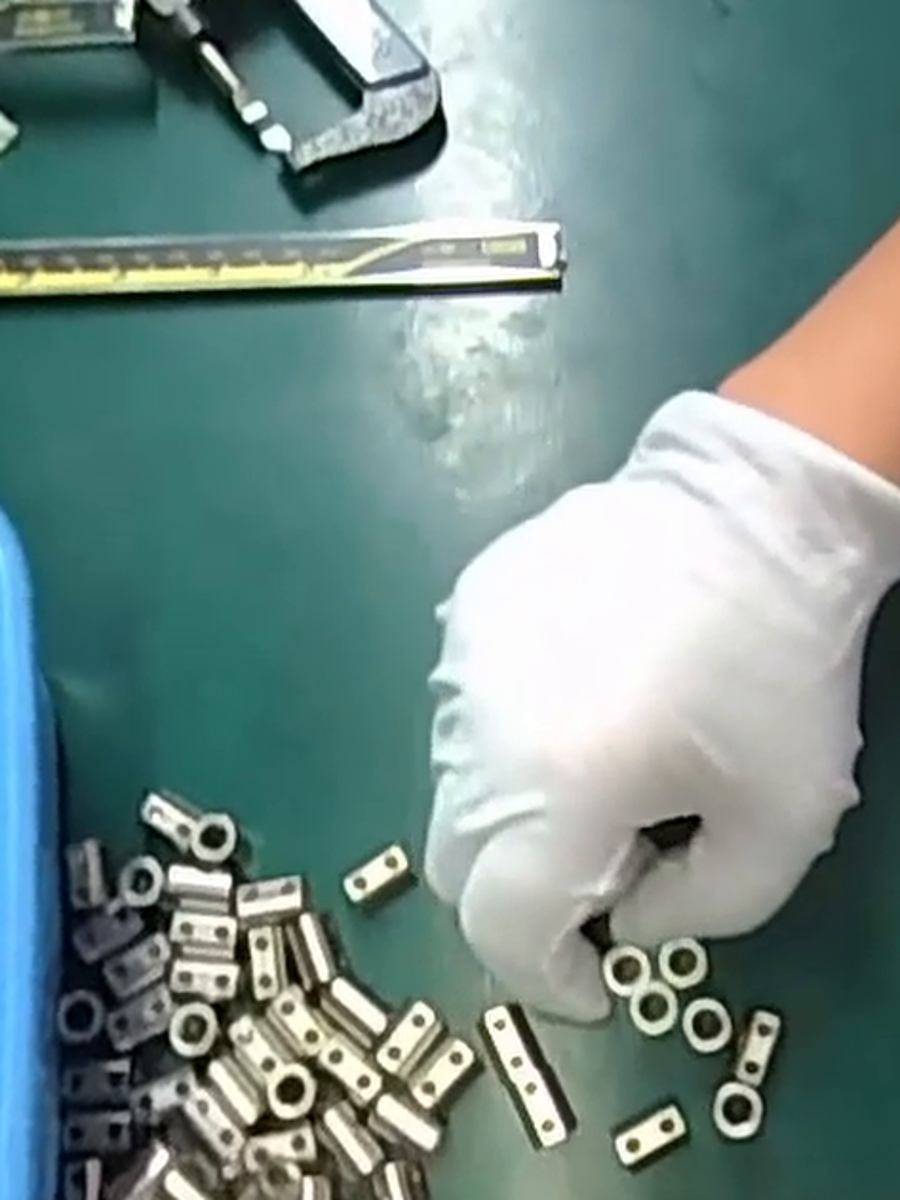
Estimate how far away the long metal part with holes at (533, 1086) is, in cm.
29.3
